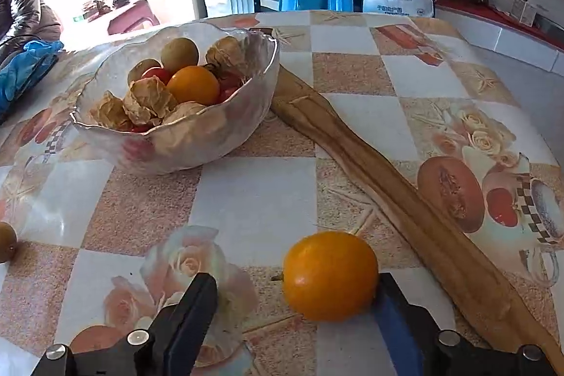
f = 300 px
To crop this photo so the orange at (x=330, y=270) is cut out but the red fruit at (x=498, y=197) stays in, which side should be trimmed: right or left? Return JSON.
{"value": "left"}
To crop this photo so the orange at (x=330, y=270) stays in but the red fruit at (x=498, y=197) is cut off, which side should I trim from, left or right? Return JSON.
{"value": "right"}
